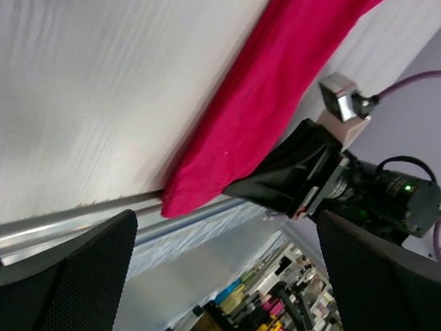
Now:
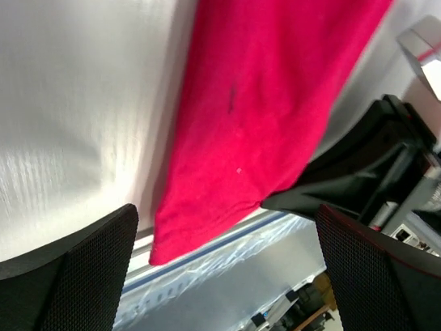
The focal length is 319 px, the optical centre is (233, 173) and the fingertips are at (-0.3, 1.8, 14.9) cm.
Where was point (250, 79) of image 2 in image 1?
[259, 84]
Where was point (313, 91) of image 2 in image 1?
[288, 100]
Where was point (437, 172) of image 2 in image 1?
[346, 162]
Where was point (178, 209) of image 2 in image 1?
[192, 170]
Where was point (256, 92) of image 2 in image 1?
[259, 94]
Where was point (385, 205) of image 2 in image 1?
[312, 189]
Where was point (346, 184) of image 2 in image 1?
[287, 175]
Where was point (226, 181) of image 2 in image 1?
[217, 159]
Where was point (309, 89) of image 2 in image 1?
[287, 99]
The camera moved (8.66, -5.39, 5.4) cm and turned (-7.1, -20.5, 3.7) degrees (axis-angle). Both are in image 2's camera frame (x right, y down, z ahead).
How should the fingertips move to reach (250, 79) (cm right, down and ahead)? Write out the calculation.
Same point in image 1: (259, 84)
Lens distortion: small
Without the rotation = (259, 84) rotated by (7.1, 20.5, -3.7) degrees = (379, 22)
Shift in x = 379 - 250 = 129 px
Pixels from centre = 379 - 233 = 146 px
Depth = (focal length · move right - pixels from centre · move ahead) / shift = (319 · 8.66 - 146 · 5.4) / 129 = (2762.54 - 788.4) / 129 = 1974.14 / 129 = 15.3 cm
Right of the camera = (x - centre x) · depth / focal length = (250 - 233) · 15.3 / 319 = 0.8 cm
Down from the camera = (y - centre y) · depth / focal length = (79 - 173) · 15.3 / 319 = -4.5 cm
Offset = (right, down, depth) - fingertips = (0.8, -4.5, 15.3) - (-0.3, 1.8, 14.9) = (1.1, -6.3, 0.4) cm
Would closing now pinch that exact spot? no
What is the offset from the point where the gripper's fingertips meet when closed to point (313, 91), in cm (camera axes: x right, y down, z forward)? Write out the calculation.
Same point in image 1: (288, 100)
Lens distortion: small
Without the rotation = (288, 100) rotated by (7.1, 20.5, -3.7) degrees = (417, 35)
Shift in x = 417 - 313 = 104 px
Pixels from centre = 417 - 233 = 184 px
Depth = (focal length · move right - pixels from centre · move ahead) / shift = (319 · 8.66 - 184 · 5.4) / 104 = (2762.54 - 993.6) / 104 = 1768.94 / 104 = 17.0 cm
Right of the camera = (x - centre x) · depth / focal length = (313 - 233) · 17.0 / 319 = 4.3 cm
Down from the camera = (y - centre y) · depth / focal length = (91 - 173) · 17.0 / 319 = -4.4 cm
Offset = (right, down, depth) - fingertips = (4.3, -4.4, 17.0) - (-0.3, 1.8, 14.9) = (4.6, -6.2, 2.1) cm
Would closing now pinch that exact spot? no
